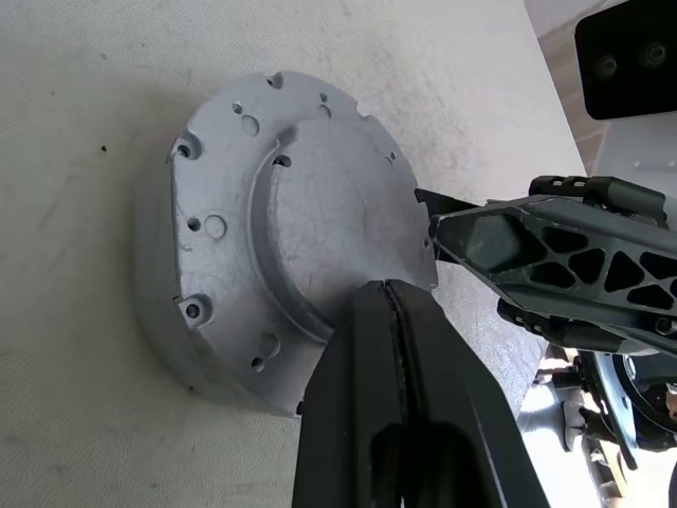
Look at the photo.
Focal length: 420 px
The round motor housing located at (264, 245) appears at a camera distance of 9 cm.
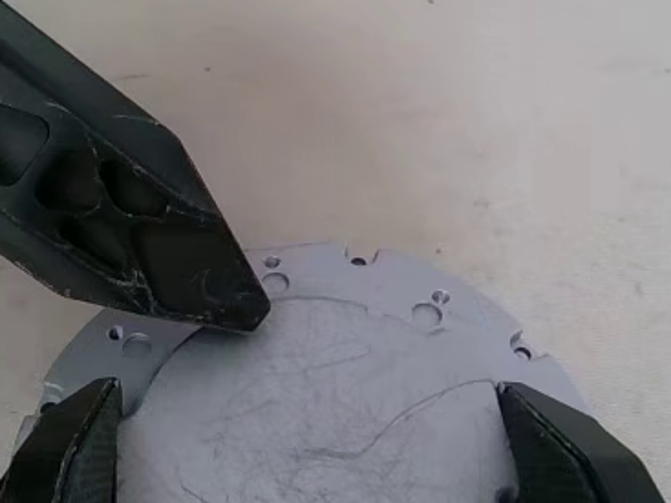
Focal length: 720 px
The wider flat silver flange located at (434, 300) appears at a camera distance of 12 cm.
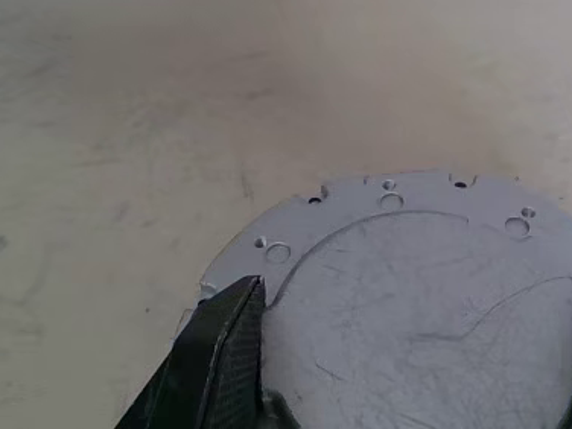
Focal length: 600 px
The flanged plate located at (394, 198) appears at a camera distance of 12 cm.
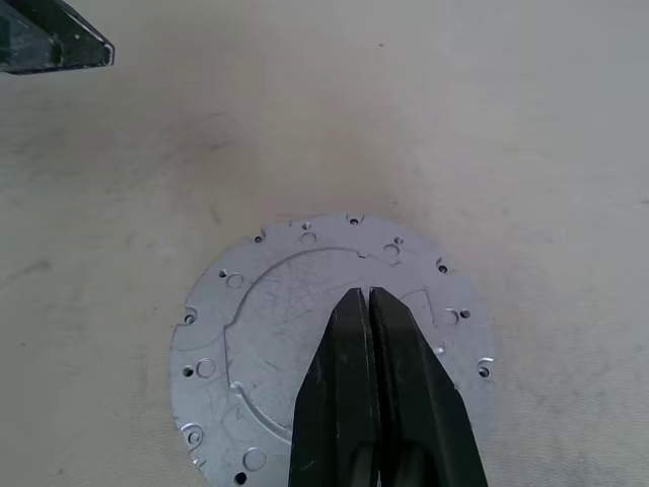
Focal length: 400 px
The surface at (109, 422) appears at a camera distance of 13 cm.
